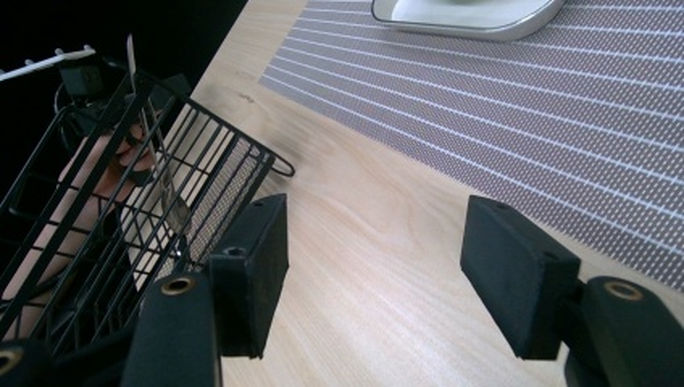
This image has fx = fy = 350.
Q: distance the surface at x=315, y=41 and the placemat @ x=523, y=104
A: They're about 23.8 cm apart.
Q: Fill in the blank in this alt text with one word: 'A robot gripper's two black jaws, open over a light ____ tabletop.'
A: wooden
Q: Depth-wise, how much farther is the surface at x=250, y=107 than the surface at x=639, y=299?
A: The gap is 33.7 cm.
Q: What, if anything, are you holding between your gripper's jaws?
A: Nothing
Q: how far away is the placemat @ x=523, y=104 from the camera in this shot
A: Approximately 18.9 cm.
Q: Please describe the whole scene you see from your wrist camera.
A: Your open black gripper jaws are above a light wood-grain table. A black wire basket is tilted on the left, with a person's hand and a metal utensil seen by its bars. A greyish woven mat with white stripes covers the upper right, and part of a pale, rounded-corner tray sits on it at the top.
